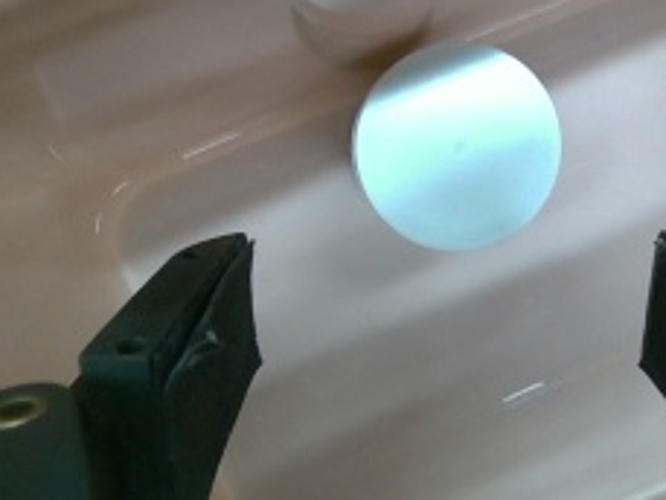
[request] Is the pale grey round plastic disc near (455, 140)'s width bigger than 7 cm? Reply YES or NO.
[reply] NO
